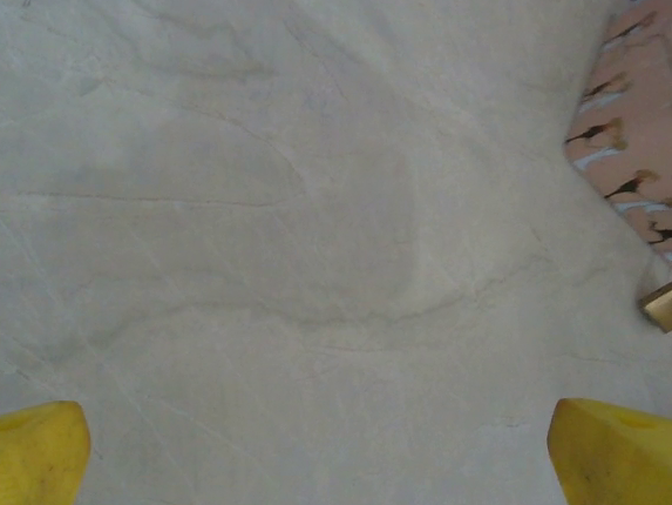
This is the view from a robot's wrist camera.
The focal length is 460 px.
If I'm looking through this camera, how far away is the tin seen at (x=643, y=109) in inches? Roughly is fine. 11 inches.
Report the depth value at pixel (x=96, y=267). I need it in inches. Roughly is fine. 7 inches.
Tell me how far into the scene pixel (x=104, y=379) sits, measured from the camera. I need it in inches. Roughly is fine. 7 inches.
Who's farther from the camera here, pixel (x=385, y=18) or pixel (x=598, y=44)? Pixel (x=598, y=44).
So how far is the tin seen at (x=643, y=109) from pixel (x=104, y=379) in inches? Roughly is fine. 13 inches.
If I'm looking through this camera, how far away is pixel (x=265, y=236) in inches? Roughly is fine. 8 inches.
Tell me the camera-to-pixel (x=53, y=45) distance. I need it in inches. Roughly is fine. 7 inches.
